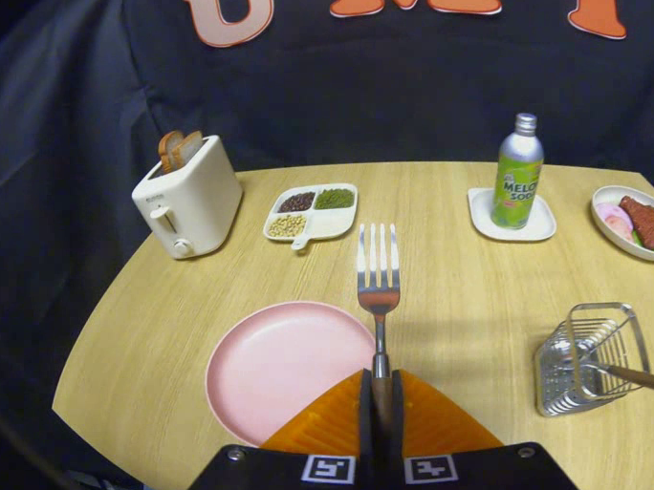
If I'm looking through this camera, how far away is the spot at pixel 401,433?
3.2 in
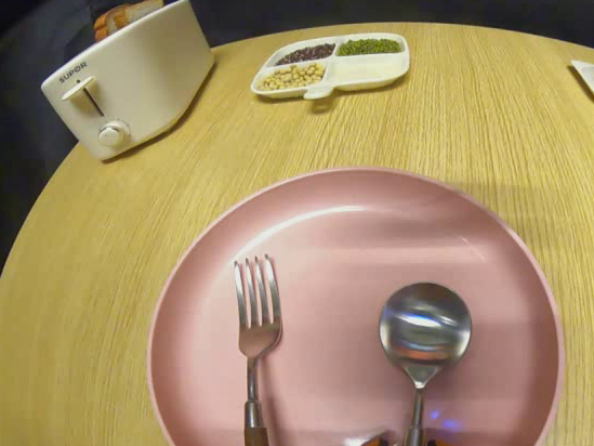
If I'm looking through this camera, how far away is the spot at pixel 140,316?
8.6 in
